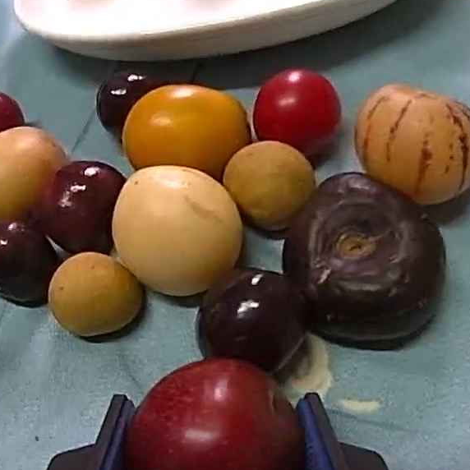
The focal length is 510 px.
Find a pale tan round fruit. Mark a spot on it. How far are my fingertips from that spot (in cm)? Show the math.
Where the fingertips would meet: pixel (223, 421), depth ≈ 12.9 cm
Pale tan round fruit: pixel (177, 232), depth ≈ 13.3 cm
Ahead = object depth − fingertip depth = 13.3 − 12.9 = 0.4 cm
Right of the fingertips ≈ -1.2 cm
Down from the fingertips ≈ -5.0 cm
Straight-line distance = √(ahead² + right² + down²) = √(0.4² + (-1.2)² + (-5.0)²) = 5.2 cm
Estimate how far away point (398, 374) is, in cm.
12.7
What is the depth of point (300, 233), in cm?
13.6
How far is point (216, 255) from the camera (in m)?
0.14
